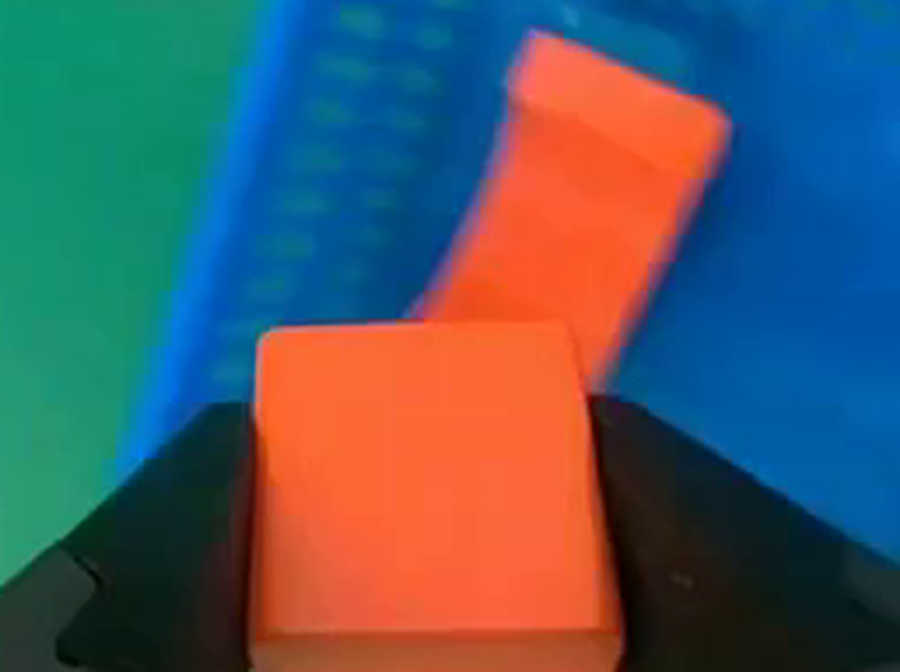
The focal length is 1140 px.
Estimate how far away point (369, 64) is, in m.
0.161
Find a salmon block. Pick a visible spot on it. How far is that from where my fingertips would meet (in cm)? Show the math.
Where the fingertips would meet: at (400, 448), depth: about 10.9 cm
Salmon block: at (435, 586), depth: about 8.3 cm
Forward = object depth - fingertip depth = 8.3 - 10.9 = -2.6 cm
Right of the fingertips: about 0.0 cm
Down from the fingertips: about 0.6 cm
Total distance = sqrt(forward^2 + right^2 + down^2) = sqrt((-2.6)^2 + 0.0^2 + 0.6^2) = 2.7 cm
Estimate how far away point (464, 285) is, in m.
0.168
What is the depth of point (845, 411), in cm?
17.7
